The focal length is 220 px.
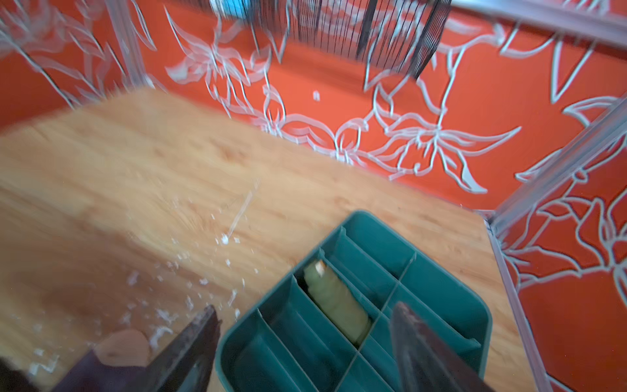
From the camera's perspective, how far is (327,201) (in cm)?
51.9

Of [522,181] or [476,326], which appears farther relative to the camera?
[522,181]

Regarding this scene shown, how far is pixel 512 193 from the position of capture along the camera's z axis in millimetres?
564

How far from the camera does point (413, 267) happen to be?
0.37m

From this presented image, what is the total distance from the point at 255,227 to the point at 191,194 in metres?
0.15

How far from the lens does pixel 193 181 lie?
0.48m

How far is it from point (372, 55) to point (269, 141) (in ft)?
1.09

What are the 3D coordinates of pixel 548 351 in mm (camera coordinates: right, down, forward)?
(442, 275, 400)

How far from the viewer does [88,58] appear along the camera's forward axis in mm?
622

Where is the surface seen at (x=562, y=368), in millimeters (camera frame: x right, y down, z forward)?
(435, 283, 372)

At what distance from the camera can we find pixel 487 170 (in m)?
0.56

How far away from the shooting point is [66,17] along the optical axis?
0.55 meters

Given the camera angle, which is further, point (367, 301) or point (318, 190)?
point (318, 190)

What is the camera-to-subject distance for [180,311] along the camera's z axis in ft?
1.02

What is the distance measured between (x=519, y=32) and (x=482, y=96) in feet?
0.36

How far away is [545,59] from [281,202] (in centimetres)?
57.0

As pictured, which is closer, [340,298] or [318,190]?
[340,298]
